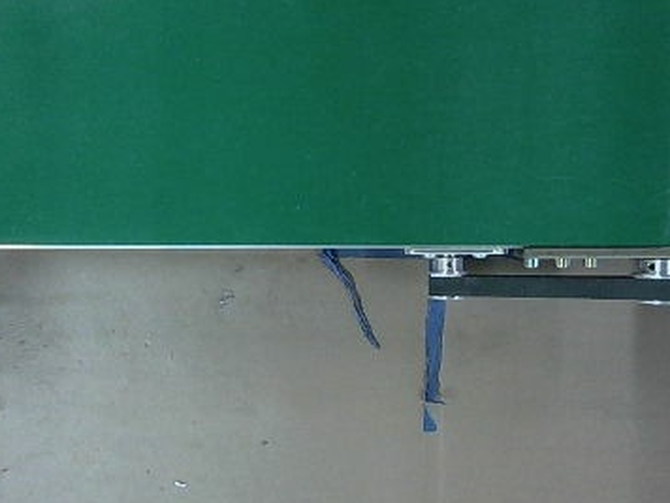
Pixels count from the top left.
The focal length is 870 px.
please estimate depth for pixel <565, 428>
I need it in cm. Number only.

48.6

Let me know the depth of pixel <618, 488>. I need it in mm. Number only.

486

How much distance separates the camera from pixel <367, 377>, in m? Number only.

0.489

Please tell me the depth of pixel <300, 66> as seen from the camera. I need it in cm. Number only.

41.5

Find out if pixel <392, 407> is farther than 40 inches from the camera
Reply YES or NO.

NO

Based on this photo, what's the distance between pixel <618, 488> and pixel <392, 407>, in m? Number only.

0.134

